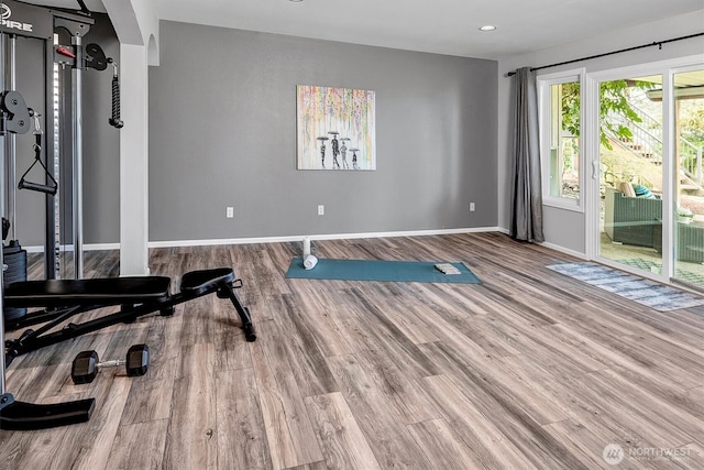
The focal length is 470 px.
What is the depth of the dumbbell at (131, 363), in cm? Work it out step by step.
Endpoints: (70, 369), (149, 358)
Real span ≈ 38.8 cm
Span in the image = sqrt((149 - 70)^2 + (369 - 358)^2) = 80 px
Distance from the camera = focal length * real span / span in the image = 470 * 38.8 / 80 = 227.9 cm
